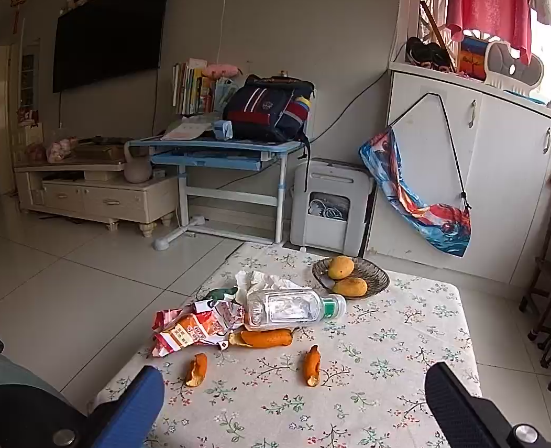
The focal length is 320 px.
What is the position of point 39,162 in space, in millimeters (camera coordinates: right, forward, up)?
(-1855, 2013, 573)

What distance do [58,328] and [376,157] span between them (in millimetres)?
1489

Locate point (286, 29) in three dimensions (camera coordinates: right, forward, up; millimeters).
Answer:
(42, 1507, 1057)

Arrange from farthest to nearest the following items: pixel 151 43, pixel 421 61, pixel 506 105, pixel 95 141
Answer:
pixel 95 141
pixel 151 43
pixel 421 61
pixel 506 105

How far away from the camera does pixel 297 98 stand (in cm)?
131.7

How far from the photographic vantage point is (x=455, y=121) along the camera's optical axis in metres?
1.19

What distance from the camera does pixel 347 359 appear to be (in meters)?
0.43

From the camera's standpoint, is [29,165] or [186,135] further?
[29,165]

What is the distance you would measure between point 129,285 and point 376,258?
1177 mm

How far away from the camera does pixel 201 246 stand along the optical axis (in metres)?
1.69

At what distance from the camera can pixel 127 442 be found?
6.9 cm

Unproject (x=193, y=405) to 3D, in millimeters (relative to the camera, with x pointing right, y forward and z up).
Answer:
(-103, 333, -213)

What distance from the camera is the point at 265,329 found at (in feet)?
1.46

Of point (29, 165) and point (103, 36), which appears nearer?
point (103, 36)

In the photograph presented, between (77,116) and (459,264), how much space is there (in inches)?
111.06

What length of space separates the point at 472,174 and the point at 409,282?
0.93m

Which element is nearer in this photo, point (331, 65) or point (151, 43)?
point (331, 65)

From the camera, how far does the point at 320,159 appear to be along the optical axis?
66.54 inches

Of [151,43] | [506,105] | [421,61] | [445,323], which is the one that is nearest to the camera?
[445,323]

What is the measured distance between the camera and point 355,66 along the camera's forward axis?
4.834ft

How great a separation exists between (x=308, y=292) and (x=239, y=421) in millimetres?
215

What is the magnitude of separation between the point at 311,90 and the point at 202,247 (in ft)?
3.15

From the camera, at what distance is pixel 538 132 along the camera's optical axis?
105.2cm
